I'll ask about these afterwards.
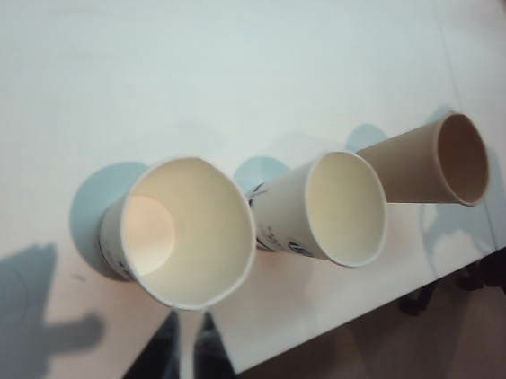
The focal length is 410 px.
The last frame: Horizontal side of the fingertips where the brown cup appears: right
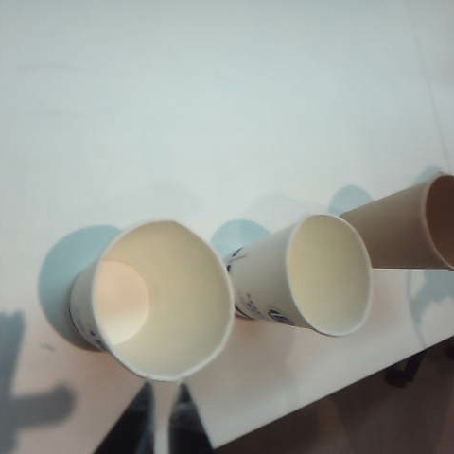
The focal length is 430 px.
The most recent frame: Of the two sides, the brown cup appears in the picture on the right.
